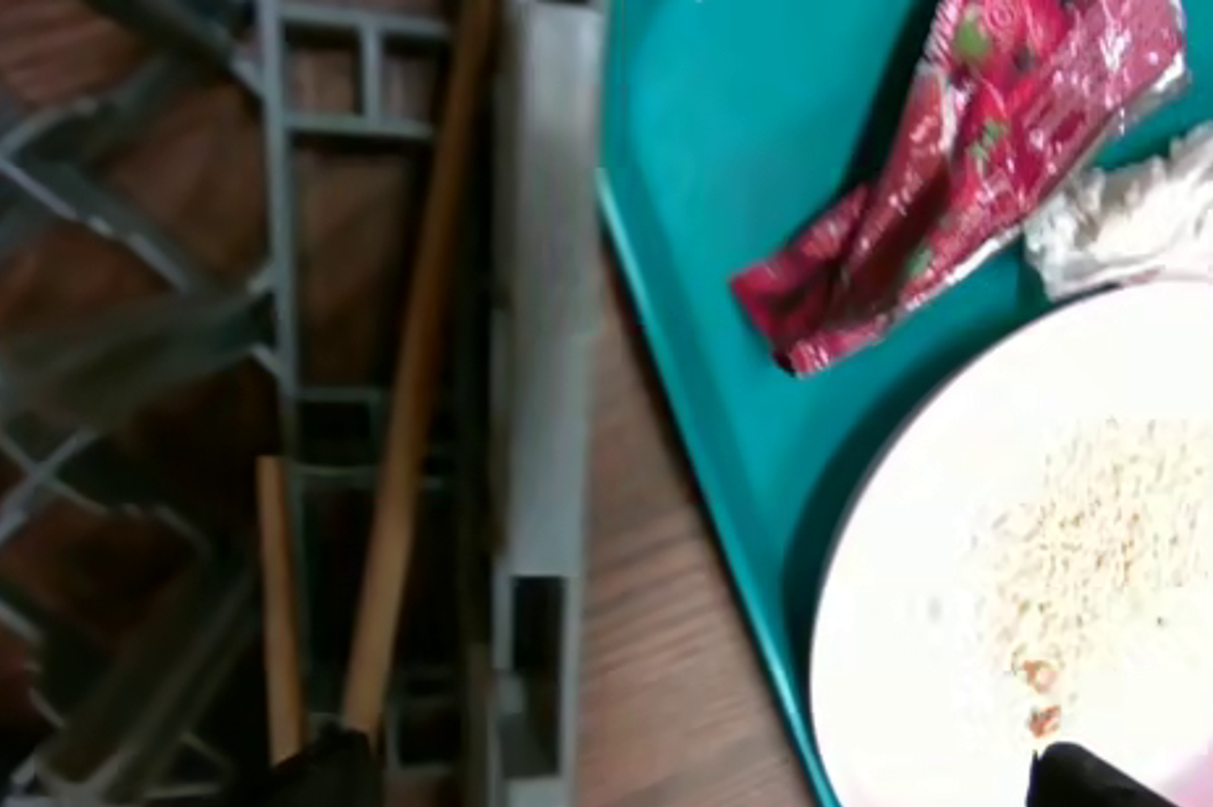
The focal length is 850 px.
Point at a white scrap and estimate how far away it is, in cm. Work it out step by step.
Pixel: (1203, 203)
Opposite edges: (1192, 128), (1198, 275)
Size in the image = √((1198 - 1192)² + (275 - 128)²) = 147 px
Physical size ≈ 3.4 cm
Distance = focal length × physical size / size in the image = 850 × 3.4 / 147 = 19.7 cm
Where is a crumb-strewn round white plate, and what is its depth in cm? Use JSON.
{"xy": [1125, 577], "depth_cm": 24.8}
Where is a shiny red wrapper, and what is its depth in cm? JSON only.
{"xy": [968, 132], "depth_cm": 18.1}
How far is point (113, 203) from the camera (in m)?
0.170
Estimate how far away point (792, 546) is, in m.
0.229
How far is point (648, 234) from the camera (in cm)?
19.2
